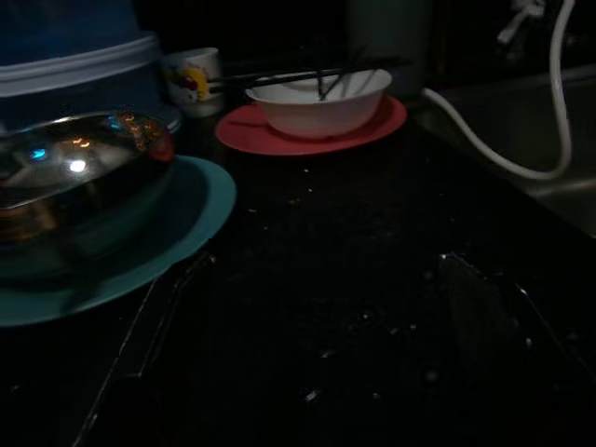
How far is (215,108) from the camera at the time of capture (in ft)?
1.79

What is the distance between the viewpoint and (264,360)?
0.19 meters

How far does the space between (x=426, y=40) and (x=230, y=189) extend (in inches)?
14.36

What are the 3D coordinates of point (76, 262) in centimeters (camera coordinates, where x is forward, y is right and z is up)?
(23.4, -14.2, -2.8)

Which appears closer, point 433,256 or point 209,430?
point 209,430

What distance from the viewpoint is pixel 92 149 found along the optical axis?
30.5cm

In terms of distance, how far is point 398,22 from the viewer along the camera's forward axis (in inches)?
18.69

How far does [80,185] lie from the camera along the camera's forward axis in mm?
206

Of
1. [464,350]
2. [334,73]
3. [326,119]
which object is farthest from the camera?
[334,73]

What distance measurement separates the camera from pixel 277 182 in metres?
0.35

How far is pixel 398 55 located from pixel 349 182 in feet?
0.83

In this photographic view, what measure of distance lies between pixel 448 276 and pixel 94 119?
1.039 ft

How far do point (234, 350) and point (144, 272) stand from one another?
0.280 ft

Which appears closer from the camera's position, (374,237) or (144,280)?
(144,280)

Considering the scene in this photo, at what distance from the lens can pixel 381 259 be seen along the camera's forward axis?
0.24 m

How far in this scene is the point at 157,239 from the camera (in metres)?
0.28

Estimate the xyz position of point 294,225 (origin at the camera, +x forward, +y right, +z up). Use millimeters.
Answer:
(287, -7, -6)

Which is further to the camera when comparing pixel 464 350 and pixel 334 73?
pixel 334 73

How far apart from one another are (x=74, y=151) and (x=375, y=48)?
0.38 m

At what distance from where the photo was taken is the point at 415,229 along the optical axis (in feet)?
0.88

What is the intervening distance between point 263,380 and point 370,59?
440 mm

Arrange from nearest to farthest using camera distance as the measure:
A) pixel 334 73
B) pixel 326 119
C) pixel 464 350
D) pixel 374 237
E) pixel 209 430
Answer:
pixel 464 350
pixel 209 430
pixel 374 237
pixel 326 119
pixel 334 73

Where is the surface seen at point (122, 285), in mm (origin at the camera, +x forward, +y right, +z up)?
(228, -110, -41)
